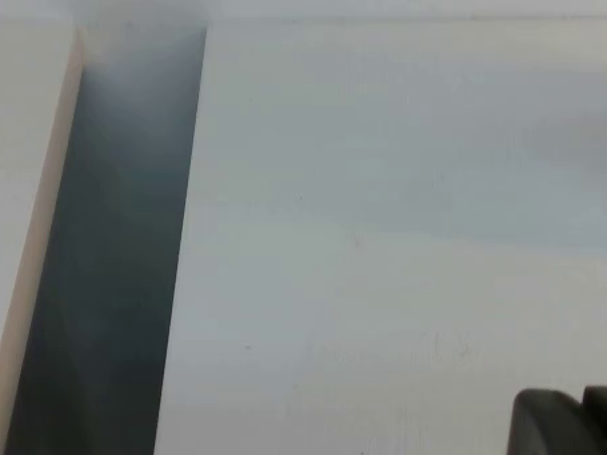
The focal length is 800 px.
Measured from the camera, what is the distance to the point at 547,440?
3.75 inches

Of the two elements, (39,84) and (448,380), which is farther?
(39,84)

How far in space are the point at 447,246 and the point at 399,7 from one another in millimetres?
243

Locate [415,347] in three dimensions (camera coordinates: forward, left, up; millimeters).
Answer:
(400, -55, -59)

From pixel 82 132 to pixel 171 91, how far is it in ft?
0.298

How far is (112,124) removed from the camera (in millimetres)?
681

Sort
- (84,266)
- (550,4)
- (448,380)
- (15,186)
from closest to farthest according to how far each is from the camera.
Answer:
(448,380)
(15,186)
(550,4)
(84,266)

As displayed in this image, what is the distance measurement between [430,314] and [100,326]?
1.667 feet

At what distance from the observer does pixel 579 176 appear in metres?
0.484

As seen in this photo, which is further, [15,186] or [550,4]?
[550,4]

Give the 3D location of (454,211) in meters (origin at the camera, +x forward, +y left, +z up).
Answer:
(0.463, -0.085, 0.009)

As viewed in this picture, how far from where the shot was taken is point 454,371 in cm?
39.3

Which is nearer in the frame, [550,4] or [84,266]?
[550,4]

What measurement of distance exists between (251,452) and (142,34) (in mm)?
376

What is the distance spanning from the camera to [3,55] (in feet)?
1.992

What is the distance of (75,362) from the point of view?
2.833 feet

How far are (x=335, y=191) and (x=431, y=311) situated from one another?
4.10 inches

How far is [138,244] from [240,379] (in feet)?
1.336

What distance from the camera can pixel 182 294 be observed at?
42.6 centimetres

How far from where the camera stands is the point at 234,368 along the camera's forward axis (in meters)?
0.393

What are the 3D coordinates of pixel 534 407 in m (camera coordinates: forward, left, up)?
(0.106, -0.030, -0.023)

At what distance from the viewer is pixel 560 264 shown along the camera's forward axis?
1.443 feet

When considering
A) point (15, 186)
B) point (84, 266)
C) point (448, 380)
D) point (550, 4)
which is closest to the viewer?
point (448, 380)
